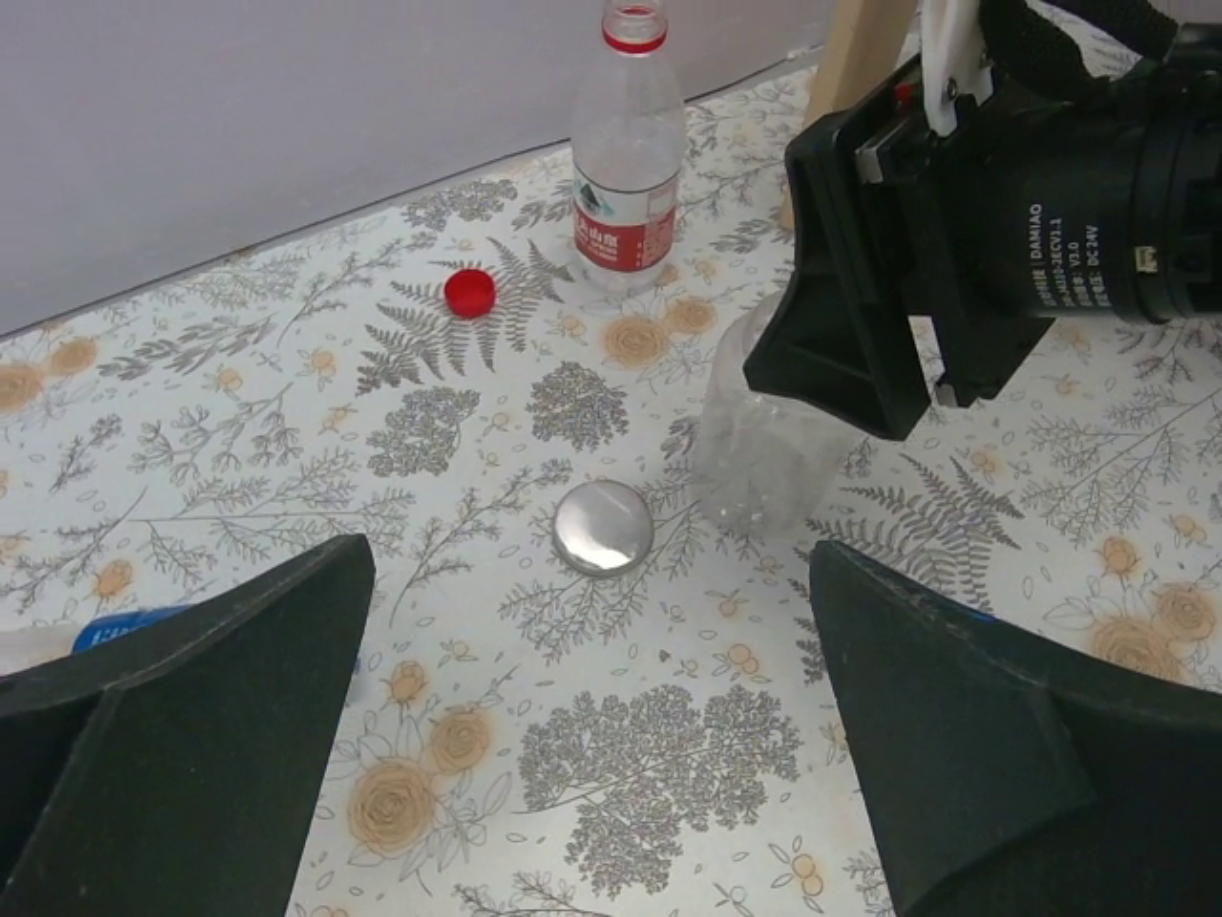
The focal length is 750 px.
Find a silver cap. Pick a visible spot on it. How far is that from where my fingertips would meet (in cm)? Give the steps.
Where the fingertips would meet: pixel (589, 556), depth ≈ 14.9 cm
Silver cap: pixel (604, 524), depth ≈ 39.5 cm
Forward = object depth − fingertip depth = 39.5 − 14.9 = 24.6 cm
Right of the fingertips ≈ 0.6 cm
Down from the fingertips ≈ 1.3 cm
Straight-line distance = √(forward² + right² + down²) = √(24.6² + 0.6² + 1.3²) = 24.6 cm
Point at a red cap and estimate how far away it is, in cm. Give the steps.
Location: (468, 287)
Opposite edges: (445, 294), (495, 294)
Span in pixels = 495 − 445 = 50 px
True span ≈ 3.1 cm
Depth = focal length × true span ÷ span in pixels = 750 × 3.1 ÷ 50 = 46.5 cm
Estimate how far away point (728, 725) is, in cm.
35.6
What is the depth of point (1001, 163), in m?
0.194
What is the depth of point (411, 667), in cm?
37.1
